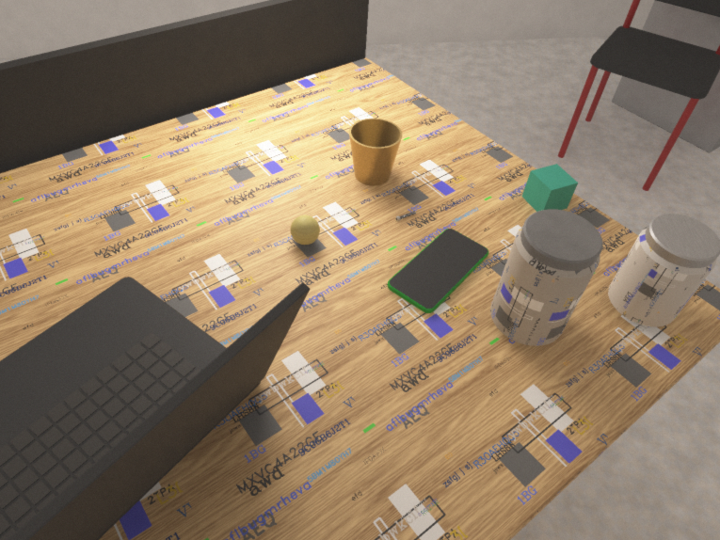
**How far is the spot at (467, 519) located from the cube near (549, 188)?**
That's roughly 47.2 cm.

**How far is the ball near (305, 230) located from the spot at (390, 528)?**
That's roughly 37.5 cm.

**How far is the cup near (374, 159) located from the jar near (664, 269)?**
That's roughly 40.0 cm.

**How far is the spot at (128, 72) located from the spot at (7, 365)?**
That's roughly 49.8 cm.

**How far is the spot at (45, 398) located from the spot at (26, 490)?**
That's roughly 9.5 cm.

